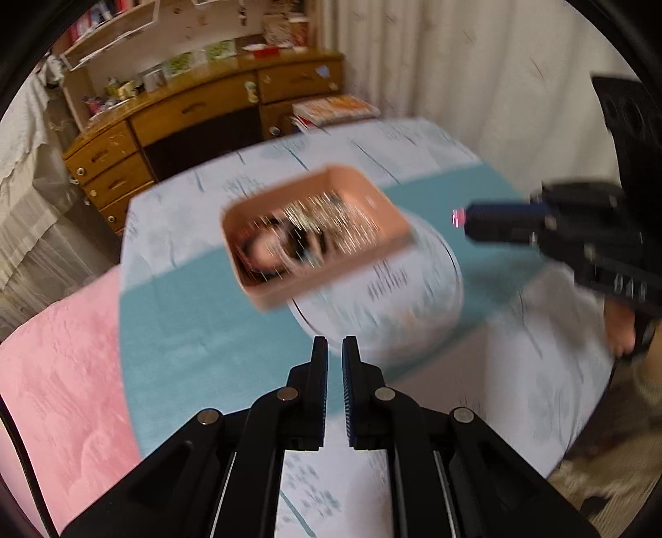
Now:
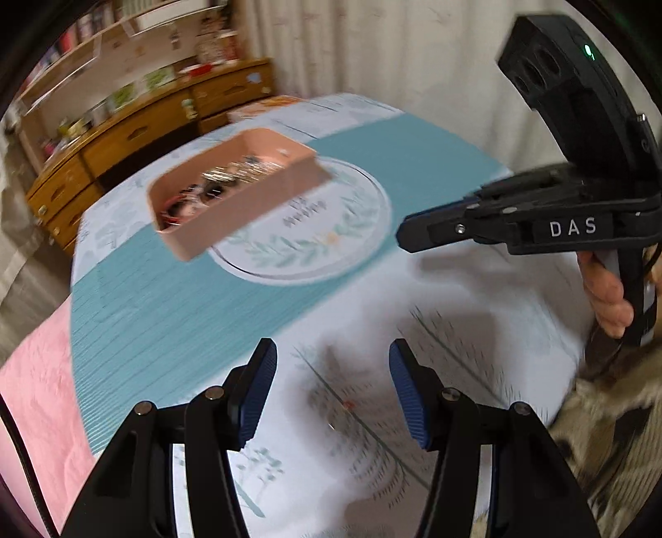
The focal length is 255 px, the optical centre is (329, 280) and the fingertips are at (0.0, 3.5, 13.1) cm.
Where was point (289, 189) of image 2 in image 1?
[376, 254]
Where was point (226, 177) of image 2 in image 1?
[312, 227]
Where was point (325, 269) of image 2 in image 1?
[400, 352]
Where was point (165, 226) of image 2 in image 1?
[245, 275]
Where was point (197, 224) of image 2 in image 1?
[287, 288]
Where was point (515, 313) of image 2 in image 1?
[534, 408]
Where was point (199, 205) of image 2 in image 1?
[282, 256]
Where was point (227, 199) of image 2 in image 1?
[321, 271]
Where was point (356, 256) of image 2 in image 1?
[428, 343]
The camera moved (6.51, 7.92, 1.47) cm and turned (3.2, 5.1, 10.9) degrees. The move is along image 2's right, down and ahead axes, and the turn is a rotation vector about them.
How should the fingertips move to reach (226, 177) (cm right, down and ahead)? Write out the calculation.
Same point in image 1: (312, 227)
Lens distortion: too large to triangulate
Depth ~ 25.4 cm
Right of the camera ~ -11.6 cm
Down from the camera ~ -11.7 cm
From the fingertips = (right, down, depth) - fingertips = (-11.6, -11.7, 25.4) - (0.0, 3.5, 13.1) = (-11.6, -15.2, 12.3) cm
Between the fingers? no
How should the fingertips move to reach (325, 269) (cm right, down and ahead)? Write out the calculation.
Same point in image 1: (400, 352)
Lens distortion: small
Corrected for the turn = (400, 352) rotated by (-3.2, -5.1, -10.9) degrees = (391, 353)
Shift in y = 353 - 269 = 84 px
Pixels from centre = 353 - 280 = 73 px
Depth = (focal length * move down - pixels from centre * move ahead) / shift = (255 * 7.92 - 73 * 1.47) / 84 = (2019.6 - 107.31) / 84 = 1912.29 / 84 = 22.8 cm
Right of the camera = (x - centre x) * depth / focal length = (325 - 329) * 22.8 / 255 = -0.4 cm
Down from the camera = (y - centre y) * depth / focal length = (269 - 280) * 22.8 / 255 = -1.0 cm
From the fingertips = (right, down, depth) - fingertips = (-0.4, -1.0, 22.8) - (0.0, 3.5, 13.1) = (-0.4, -4.5, 9.7) cm
Between the fingers? no
